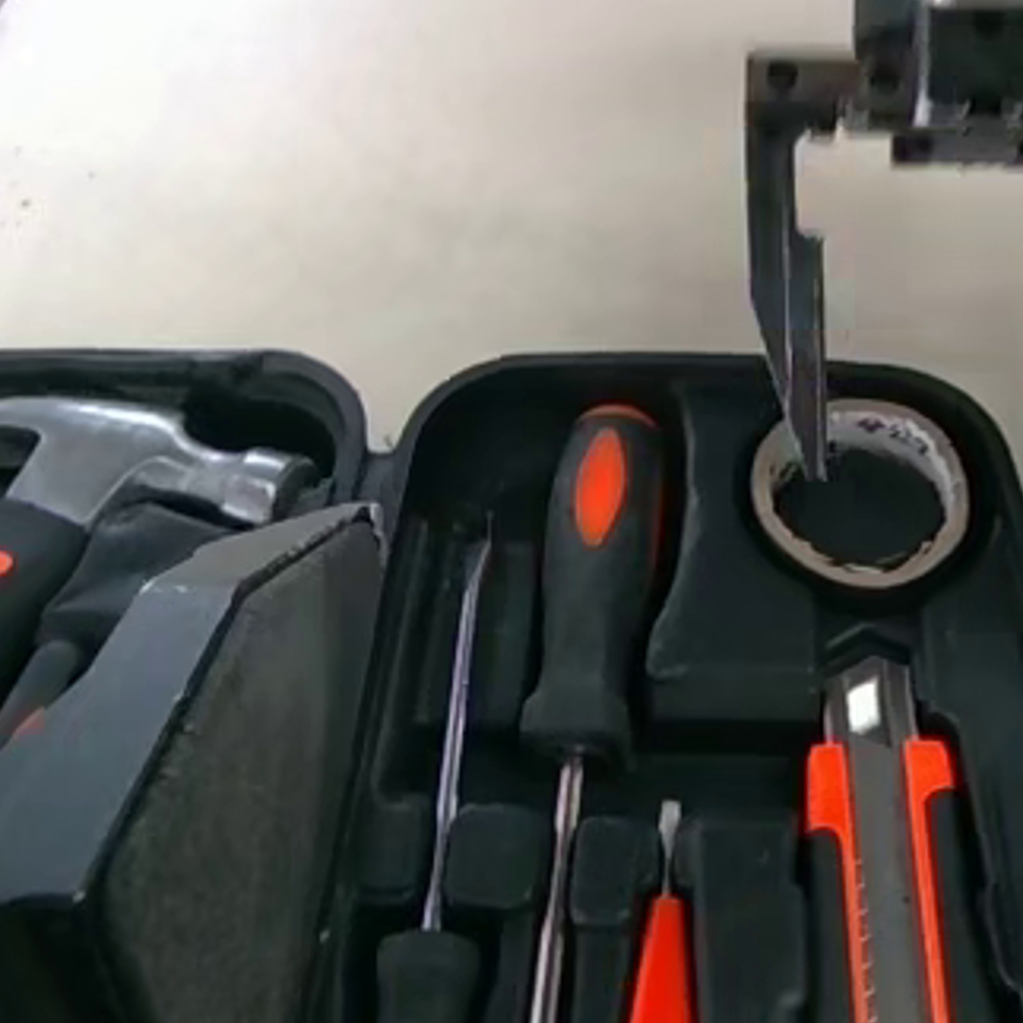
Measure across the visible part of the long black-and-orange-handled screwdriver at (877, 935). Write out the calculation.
True size ≈ 2.1 cm
Opposite edges: (819, 938), (942, 933)
Size in the image = √((942 - 819)² + (938 - 933)²) = 123 px
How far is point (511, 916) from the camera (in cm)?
21.0
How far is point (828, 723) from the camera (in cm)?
23.8
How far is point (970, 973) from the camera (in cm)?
20.9
